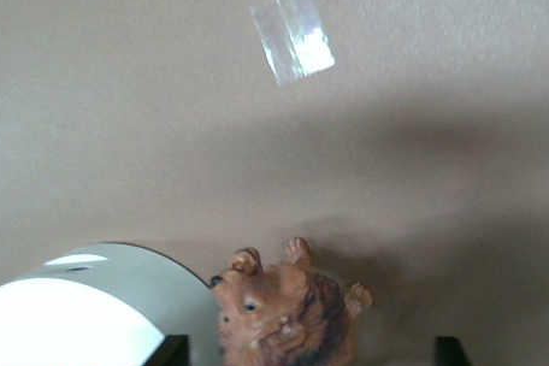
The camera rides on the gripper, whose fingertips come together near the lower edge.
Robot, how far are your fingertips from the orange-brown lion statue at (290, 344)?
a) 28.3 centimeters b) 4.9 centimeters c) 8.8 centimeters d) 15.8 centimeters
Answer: b)
